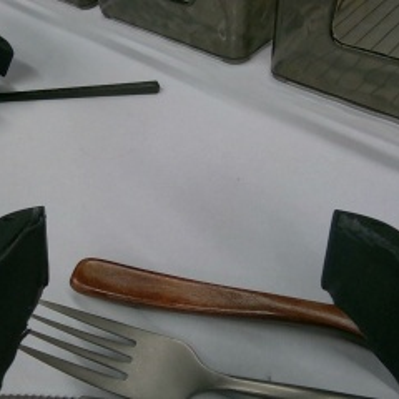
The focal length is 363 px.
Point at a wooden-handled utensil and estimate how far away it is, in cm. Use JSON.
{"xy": [188, 294], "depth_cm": 13.7}
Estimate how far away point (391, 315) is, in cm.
7.0
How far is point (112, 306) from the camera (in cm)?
14.6
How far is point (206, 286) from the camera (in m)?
0.138
